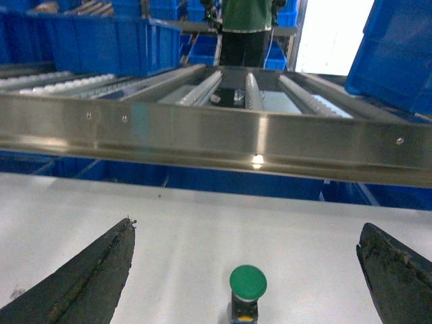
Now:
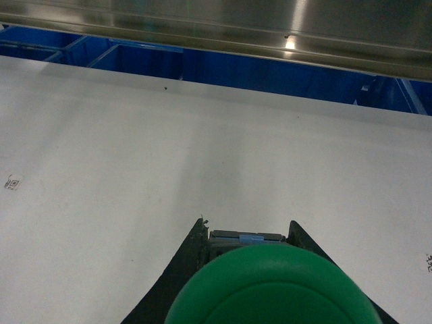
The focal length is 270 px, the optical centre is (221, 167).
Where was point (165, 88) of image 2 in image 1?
[159, 196]
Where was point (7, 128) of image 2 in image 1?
[16, 239]
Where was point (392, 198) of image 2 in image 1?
[360, 280]
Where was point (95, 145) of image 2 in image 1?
hidden
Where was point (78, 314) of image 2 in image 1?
out of view
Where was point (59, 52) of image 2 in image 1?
[52, 163]
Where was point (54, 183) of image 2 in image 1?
hidden
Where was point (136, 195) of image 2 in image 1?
[137, 295]
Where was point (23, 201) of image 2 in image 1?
hidden
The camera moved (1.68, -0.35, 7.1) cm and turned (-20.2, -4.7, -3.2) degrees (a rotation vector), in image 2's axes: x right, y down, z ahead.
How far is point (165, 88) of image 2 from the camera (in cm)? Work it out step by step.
Same point in image 1: (159, 196)
Lens distortion: small
Corrected for the turn = (159, 196) rotated by (20.2, 4.7, 3.2) degrees = (182, 97)
Disparity in x = 182 - 165 = 17 px
Pixels from centre = 182 - 221 = -39 px
Depth = (focal length · move right - pixels from centre · move ahead) / disparity = (270 · 1.68 - (-39) · 7.1) / 17 = (453.6 - (-276.9)) / 17 = 730.5 / 17 = 43.0 cm
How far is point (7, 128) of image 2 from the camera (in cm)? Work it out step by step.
Same point in image 1: (16, 239)
Lens distortion: small
Corrected for the turn = (16, 239) rotated by (20.2, 4.7, 3.2) degrees = (52, 131)
Disparity in x = 52 - 7 = 45 px
Pixels from centre = 52 - 221 = -169 px
Depth = (focal length · move right - pixels from centre · move ahead) / disparity = (270 · 1.68 - (-169) · 7.1) / 45 = (453.6 - (-1199.9)) / 45 = 1653.5 / 45 = 36.7 cm
